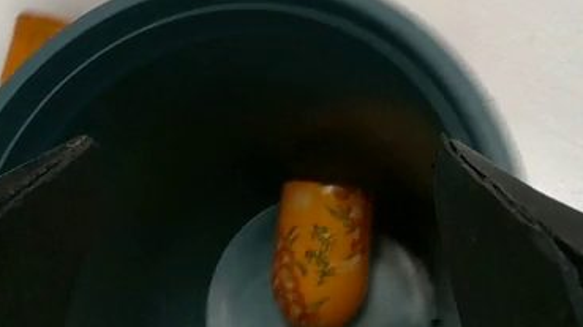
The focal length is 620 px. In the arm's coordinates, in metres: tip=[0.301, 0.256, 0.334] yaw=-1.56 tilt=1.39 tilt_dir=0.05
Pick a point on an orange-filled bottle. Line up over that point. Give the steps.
Orange-filled bottle: pixel (326, 220)
Going straight down, the gripper lands at: (383, 326)
Error right in the image ≈ -0.026 m
Error up in the image ≈ 0.055 m
Image right, in the arm's axes = (cos(yaw), sin(yaw)) = (cos(-1.56), sin(-1.56)) = (0.011, -1.000)
Image up, in the arm's axes = (-sin(yaw), cos(yaw)) = (1.000, 0.011)
Move = error right × image right + error up × image up = -0.026 × (0.011, -1.000) + 0.055 × (1.000, 0.011) = (0.055, 0.027) m
Target = tip + move = (0.301, 0.256) + (0.055, 0.027) = (0.356, 0.283) m
Length of the move = √(0.055² + 0.027²) = 0.061 m
Already lined up (within 0.02 m)? 0.061 ≥ 0.02, so no
